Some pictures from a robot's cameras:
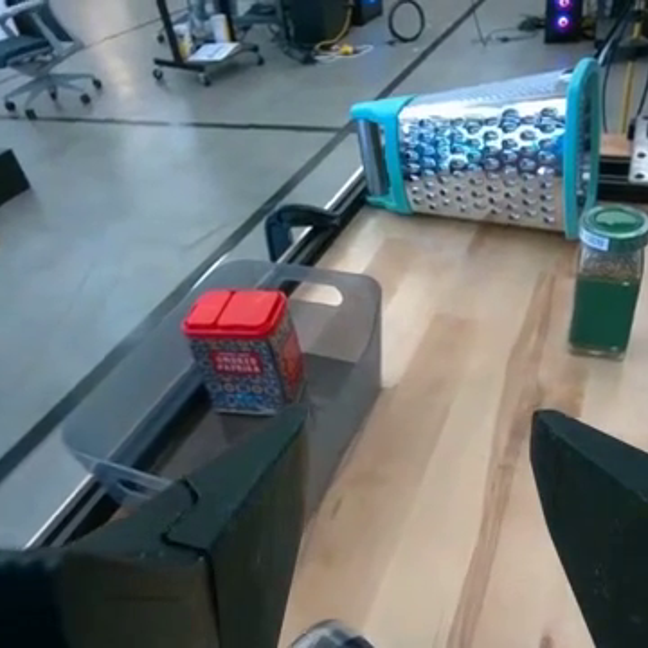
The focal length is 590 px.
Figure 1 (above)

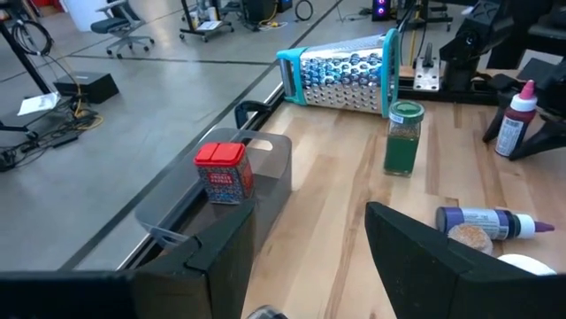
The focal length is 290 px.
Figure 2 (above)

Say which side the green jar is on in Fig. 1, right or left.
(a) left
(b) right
(b)
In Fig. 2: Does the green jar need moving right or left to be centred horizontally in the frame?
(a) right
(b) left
(b)
